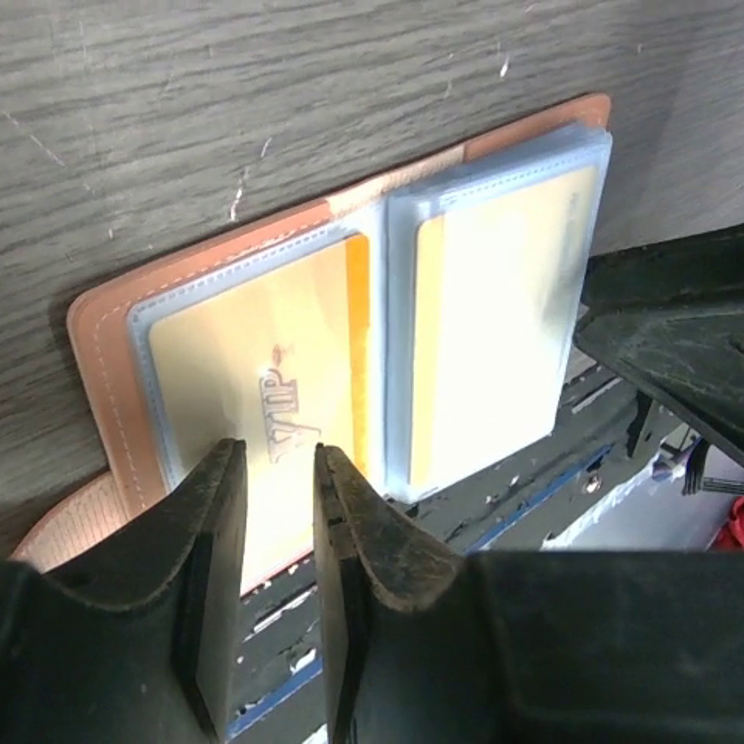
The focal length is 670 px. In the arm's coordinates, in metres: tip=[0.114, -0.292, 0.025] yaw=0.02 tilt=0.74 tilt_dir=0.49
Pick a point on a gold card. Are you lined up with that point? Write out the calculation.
Gold card: at (261, 352)
Where the gripper would land if it went straight down: (252, 438)
Gap right in the image ≈ 0.003 m
Gap up in the image ≈ 0.022 m
Image right, in the arm's axes = (cos(yaw), sin(yaw)) = (cos(0.02), sin(0.02)) = (1.000, 0.020)
Image up, in the arm's axes = (-sin(yaw), cos(yaw)) = (-0.020, 1.000)
Move = gap right · image right + gap up · image up = 0.003 · (1.000, 0.020) + 0.022 · (-0.020, 1.000) = (0.003, 0.022) m
New position = tip + move = (0.114, -0.292) + (0.003, 0.022) = (0.117, -0.270) m
Distance to move = √(0.003² + 0.022²) = 0.022 m
Lined up (within 0.02 m)? 0.022 ≥ 0.02, so no
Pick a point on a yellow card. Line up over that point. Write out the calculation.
Yellow card: at (498, 248)
Where the gripper would land if it went straight down: (252, 438)
Gap right in the image ≈ 0.067 m
Gap up in the image ≈ 0.034 m
Image right, in the arm's axes = (cos(yaw), sin(yaw)) = (cos(0.02), sin(0.02)) = (1.000, 0.020)
Image up, in the arm's axes = (-sin(yaw), cos(yaw)) = (-0.020, 1.000)
Move = gap right · image right + gap up · image up = 0.067 · (1.000, 0.020) + 0.034 · (-0.020, 1.000) = (0.066, 0.035) m
New position = tip + move = (0.114, -0.292) + (0.066, 0.035) = (0.180, -0.257) m
Distance to move = √(0.066² + 0.035²) = 0.075 m
Lined up before the move (within 0.02 m)? 0.075 ≥ 0.02, so no
